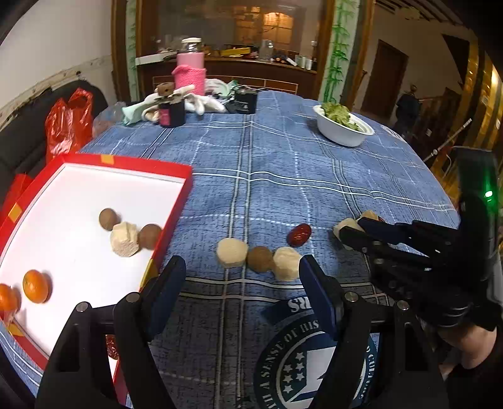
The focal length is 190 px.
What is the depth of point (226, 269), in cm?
16.8
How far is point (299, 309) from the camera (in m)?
0.14
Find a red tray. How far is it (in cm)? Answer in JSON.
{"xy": [176, 214], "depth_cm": 18.6}
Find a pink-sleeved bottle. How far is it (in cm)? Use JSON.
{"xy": [189, 72], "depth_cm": 37.7}
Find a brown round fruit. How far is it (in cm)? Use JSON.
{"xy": [259, 258], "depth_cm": 15.4}
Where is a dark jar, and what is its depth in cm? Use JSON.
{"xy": [171, 111], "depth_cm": 32.7}
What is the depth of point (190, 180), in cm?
22.1
